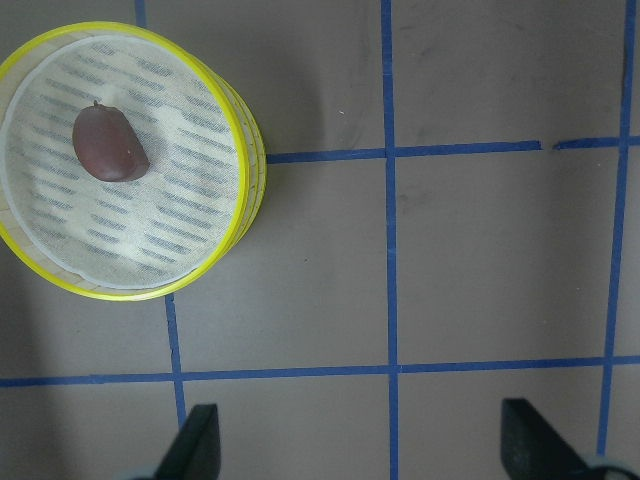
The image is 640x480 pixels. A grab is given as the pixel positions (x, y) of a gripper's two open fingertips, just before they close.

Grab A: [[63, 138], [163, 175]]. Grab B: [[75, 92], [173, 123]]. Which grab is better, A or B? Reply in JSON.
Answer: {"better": "A", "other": "slips"}

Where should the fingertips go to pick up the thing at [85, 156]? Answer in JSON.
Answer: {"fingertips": [[71, 159], [148, 118]]}

